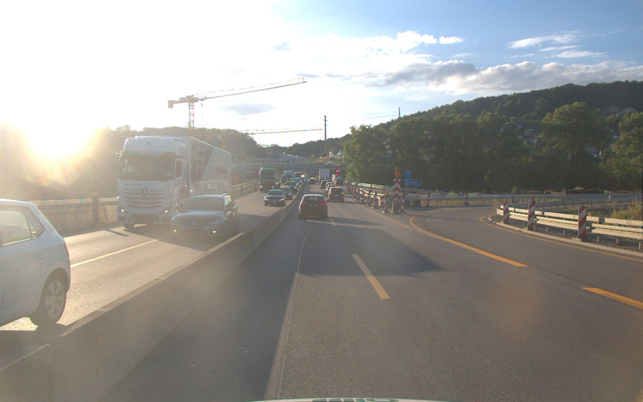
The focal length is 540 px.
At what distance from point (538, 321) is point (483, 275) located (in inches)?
164

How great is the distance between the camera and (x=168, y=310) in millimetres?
5955

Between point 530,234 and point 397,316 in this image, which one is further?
point 530,234

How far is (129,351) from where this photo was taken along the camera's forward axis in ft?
15.6

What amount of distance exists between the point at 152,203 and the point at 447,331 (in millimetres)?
19712

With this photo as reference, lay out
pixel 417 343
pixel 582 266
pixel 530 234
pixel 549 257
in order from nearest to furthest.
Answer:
1. pixel 417 343
2. pixel 582 266
3. pixel 549 257
4. pixel 530 234

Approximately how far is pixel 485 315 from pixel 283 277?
4242 millimetres

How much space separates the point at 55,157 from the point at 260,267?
3919 cm

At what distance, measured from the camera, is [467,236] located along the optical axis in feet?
70.3

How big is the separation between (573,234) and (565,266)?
34.8ft

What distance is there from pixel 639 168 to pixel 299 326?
13.6m

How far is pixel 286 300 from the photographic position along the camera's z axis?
8.06 m

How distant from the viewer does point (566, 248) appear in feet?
56.7

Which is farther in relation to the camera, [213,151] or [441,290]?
[213,151]

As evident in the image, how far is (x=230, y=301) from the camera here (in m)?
8.03

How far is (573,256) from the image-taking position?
1486 cm

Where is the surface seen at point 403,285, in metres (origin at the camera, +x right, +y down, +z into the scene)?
(1.35, 1.48, 9.51)

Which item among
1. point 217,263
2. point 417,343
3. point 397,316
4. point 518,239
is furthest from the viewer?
point 518,239

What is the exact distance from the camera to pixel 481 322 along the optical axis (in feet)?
22.4

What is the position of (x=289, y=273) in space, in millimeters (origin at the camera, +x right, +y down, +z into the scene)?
(-748, 1450, 10907)

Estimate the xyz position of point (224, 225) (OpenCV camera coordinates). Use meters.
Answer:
(-3.43, 0.89, 18.09)

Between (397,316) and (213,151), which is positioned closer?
(397,316)

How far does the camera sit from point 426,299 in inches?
324
